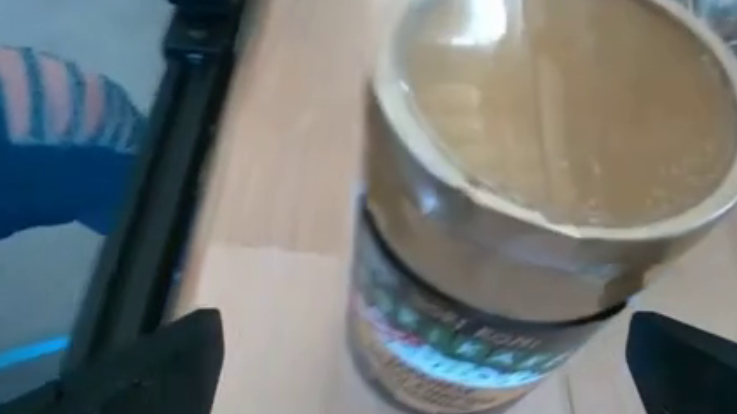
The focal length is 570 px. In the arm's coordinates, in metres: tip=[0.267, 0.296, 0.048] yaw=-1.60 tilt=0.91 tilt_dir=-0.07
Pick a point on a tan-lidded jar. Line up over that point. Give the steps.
Tan-lidded jar: at (564, 149)
Going straight down, the gripper lands at: (432, 336)
Offset right in the picture ≈ 0.014 m
Offset up in the picture ≈ 0.010 m
Picture right, in the arm's axes = (cos(yaw), sin(yaw)) = (cos(-1.60), sin(-1.60)) = (-0.029, -1.000)
Picture up, in the arm's axes = (-sin(yaw), cos(yaw)) = (1.000, -0.029)
Move = offset right × picture right + offset up × picture up = 0.014 × (-0.029, -1.000) + 0.010 × (1.000, -0.029) = (0.010, -0.014) m
New position = tip + move = (0.267, 0.296) + (0.010, -0.014) = (0.277, 0.282) m
Length of the move = √(0.010² + (-0.014)²) = 0.017 m
Lined up before the move (within 0.02 m)? 0.017 < 0.02, so yes
